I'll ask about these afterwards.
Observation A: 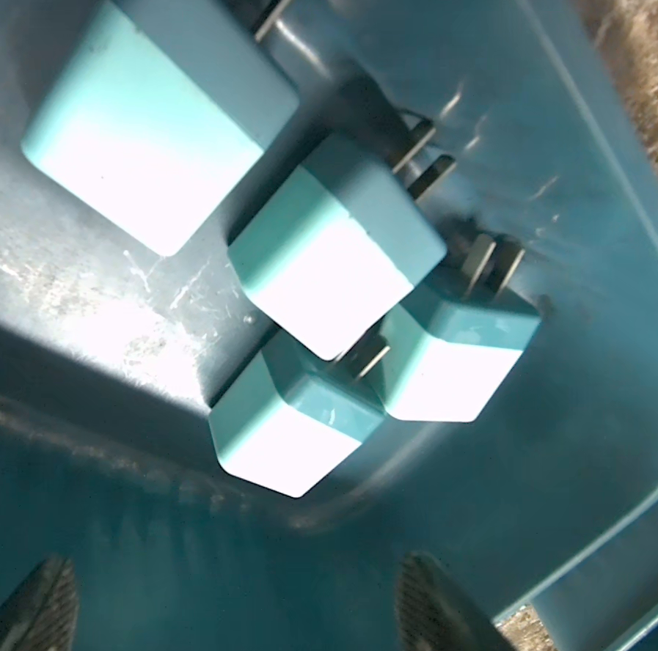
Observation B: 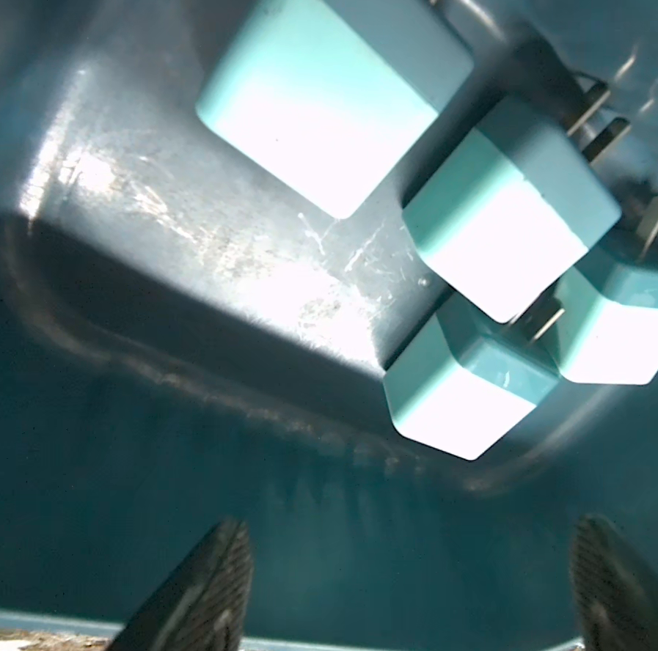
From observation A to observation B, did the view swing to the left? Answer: yes
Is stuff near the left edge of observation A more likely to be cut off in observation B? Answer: no
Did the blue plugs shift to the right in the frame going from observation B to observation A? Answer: no
